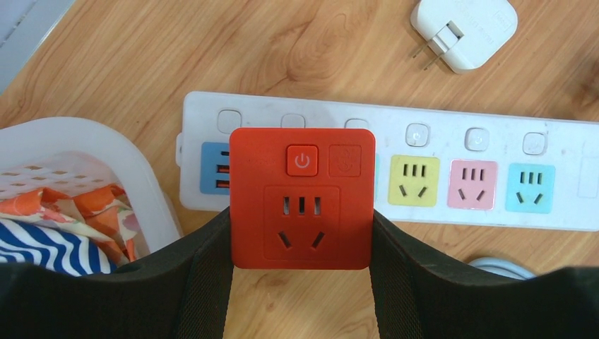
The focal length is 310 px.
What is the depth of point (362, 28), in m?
0.228
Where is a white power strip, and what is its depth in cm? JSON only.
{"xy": [533, 188], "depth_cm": 21.1}
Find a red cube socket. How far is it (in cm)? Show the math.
Pixel: (302, 169)
Endpoints: (230, 198), (373, 199)
Apparent span = √((373 - 230)² + (199 - 198)²) = 143 px
Physical span ≈ 5.7 cm
Distance = focal length × physical span / apparent span = 310 × 5.7 / 143 = 12.4 cm
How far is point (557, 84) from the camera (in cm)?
23.8
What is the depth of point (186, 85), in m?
0.224
